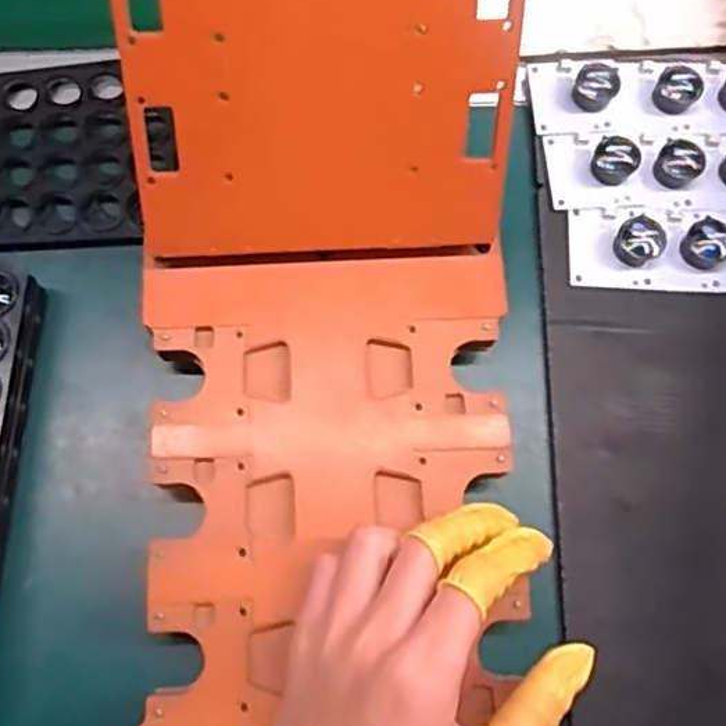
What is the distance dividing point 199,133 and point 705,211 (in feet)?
0.870

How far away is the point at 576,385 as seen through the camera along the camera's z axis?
410mm

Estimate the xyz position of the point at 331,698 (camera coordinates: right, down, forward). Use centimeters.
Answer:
(-1.2, 12.0, 30.7)

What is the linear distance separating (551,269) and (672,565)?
0.495 feet

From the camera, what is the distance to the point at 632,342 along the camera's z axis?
419 mm

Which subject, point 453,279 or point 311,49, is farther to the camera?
point 453,279

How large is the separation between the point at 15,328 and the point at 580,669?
0.903 feet

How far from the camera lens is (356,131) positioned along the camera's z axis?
0.341m

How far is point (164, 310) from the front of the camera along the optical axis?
14.66 inches

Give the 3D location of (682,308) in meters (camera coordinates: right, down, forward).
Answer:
(0.159, -0.028, 0.426)

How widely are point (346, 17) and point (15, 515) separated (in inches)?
10.66

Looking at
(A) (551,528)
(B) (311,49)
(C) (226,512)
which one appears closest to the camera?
(B) (311,49)

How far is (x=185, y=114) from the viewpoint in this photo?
327 millimetres

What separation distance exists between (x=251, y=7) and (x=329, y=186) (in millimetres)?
82

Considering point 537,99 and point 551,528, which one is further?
point 537,99

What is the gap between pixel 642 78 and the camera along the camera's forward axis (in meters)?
0.449

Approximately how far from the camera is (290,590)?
0.352m

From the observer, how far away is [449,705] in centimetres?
29.5

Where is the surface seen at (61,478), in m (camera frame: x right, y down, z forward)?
(-0.145, 0.055, 0.388)

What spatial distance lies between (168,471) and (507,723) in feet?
0.545

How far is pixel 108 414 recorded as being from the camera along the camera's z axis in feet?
1.309

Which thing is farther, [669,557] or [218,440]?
[669,557]

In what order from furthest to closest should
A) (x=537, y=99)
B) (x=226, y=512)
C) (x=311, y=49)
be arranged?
(x=537, y=99) > (x=226, y=512) > (x=311, y=49)
